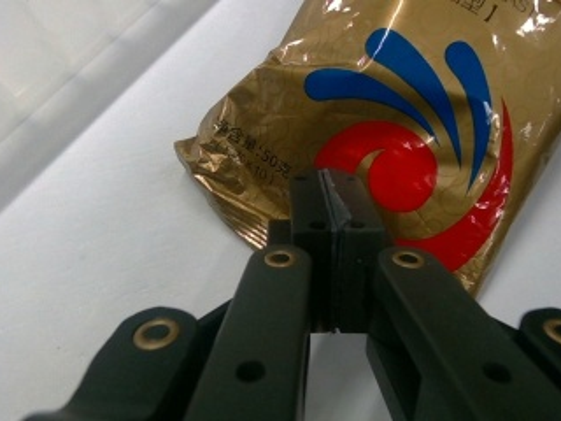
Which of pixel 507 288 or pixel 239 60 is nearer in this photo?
pixel 507 288

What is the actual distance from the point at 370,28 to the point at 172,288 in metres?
0.087

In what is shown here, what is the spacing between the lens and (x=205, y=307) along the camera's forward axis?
10.7 centimetres

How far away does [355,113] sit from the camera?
0.300 ft

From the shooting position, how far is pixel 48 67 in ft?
0.460

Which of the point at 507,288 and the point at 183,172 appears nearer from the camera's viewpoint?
the point at 507,288

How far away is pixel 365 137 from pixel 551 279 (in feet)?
0.215

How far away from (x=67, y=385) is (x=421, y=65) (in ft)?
0.392

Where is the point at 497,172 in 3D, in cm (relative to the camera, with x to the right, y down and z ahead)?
(5.4, -0.9, 9.2)

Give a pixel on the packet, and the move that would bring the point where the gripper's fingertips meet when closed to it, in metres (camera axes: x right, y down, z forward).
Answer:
(414, 113), offset (0.016, -0.029, -0.024)

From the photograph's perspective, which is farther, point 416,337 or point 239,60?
point 239,60

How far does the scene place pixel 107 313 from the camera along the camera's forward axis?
0.357ft

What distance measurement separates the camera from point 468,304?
0.059 m

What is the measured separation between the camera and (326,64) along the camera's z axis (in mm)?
92

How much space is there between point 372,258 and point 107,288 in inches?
3.11

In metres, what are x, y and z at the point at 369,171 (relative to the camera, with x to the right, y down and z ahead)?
(0.022, -0.010, 0.091)

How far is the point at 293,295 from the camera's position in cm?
6.4

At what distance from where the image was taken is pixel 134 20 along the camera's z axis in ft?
0.532
